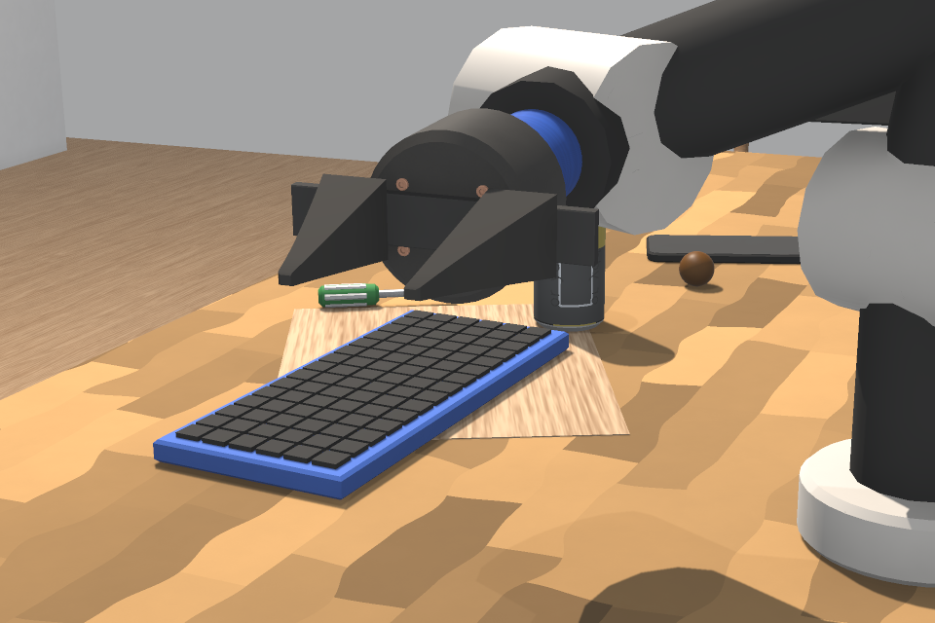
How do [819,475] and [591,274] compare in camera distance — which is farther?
[591,274]

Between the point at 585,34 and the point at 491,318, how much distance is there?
0.439 m

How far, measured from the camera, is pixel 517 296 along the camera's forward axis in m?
1.238

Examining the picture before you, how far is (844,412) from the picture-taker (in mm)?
975

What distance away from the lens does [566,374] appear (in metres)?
1.049

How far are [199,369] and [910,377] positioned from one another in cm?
51.8

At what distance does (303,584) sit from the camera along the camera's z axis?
0.752 metres

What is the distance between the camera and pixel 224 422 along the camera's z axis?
91.8cm

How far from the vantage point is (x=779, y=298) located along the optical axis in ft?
4.018

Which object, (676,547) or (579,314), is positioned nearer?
(676,547)

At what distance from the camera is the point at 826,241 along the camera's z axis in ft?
2.451

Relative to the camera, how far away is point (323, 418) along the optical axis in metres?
0.924

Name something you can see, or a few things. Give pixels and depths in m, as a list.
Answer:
- screwdriver (354, 295): 1.202 m
- keyboard (362, 403): 0.948 m

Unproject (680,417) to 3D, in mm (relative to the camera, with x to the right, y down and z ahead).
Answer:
(134, 66, 969)

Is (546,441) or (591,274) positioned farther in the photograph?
(591,274)

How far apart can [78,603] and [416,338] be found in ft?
1.282

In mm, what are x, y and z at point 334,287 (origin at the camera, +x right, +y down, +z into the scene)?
(-104, -19, 1203)

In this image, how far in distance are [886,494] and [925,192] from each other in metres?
0.154
